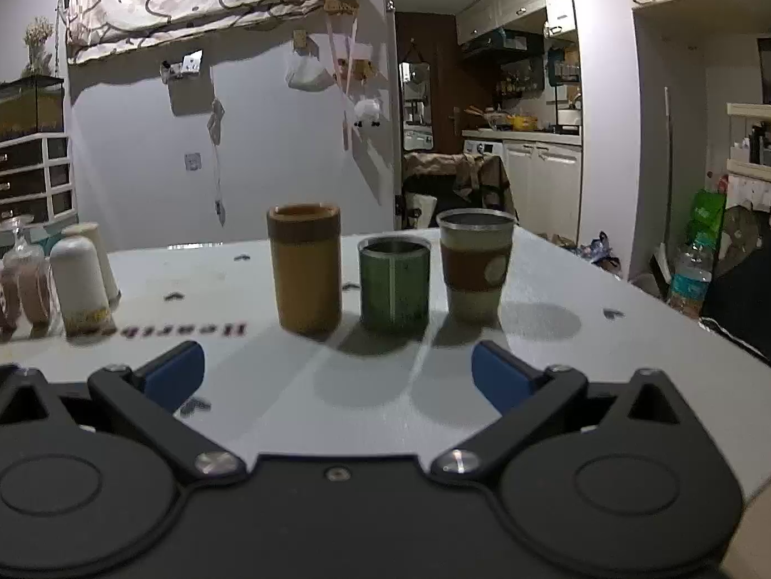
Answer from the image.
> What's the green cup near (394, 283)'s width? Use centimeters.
6.8 cm
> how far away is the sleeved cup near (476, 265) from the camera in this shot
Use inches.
15.2 in
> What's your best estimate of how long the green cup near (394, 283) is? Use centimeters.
10.5 cm
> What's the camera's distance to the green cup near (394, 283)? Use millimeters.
383 mm
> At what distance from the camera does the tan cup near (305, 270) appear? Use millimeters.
394 mm
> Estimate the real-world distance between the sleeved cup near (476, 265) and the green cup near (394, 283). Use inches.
3.2 in
